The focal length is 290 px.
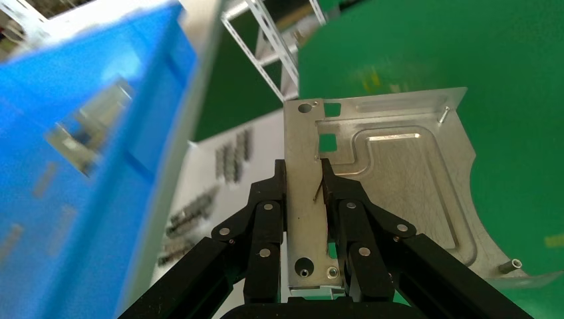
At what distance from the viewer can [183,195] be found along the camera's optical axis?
831 mm

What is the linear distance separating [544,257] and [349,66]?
46.2cm

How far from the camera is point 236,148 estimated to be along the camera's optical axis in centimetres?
82.4

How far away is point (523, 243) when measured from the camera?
1.092ft

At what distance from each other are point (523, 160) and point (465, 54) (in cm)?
22.5

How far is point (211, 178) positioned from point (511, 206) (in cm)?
66.5

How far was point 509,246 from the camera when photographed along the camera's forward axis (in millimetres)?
337

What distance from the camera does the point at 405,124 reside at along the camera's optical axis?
19.7 centimetres

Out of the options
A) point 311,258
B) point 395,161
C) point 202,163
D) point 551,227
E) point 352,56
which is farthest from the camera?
point 202,163

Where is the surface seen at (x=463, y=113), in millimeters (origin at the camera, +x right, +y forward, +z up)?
(282, 448, 77)

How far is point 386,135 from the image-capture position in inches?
7.70

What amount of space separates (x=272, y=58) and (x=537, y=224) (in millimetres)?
1551

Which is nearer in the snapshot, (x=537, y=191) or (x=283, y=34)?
(x=537, y=191)

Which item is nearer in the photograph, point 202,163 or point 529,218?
point 529,218

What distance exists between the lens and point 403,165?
7.21 inches

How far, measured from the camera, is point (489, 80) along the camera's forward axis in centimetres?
45.7

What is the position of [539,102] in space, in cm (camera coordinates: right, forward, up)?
(36.2, 40.4, 8.6)

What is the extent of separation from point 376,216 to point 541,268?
331mm

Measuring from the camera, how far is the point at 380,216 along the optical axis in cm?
11.4

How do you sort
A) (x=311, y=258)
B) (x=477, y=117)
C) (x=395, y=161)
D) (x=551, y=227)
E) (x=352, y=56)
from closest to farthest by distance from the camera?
(x=311, y=258)
(x=395, y=161)
(x=551, y=227)
(x=477, y=117)
(x=352, y=56)

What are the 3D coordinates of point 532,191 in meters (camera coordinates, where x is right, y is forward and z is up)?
(0.309, 0.355, -0.036)

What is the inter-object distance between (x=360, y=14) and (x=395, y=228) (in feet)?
2.379

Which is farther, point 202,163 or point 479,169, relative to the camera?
point 202,163
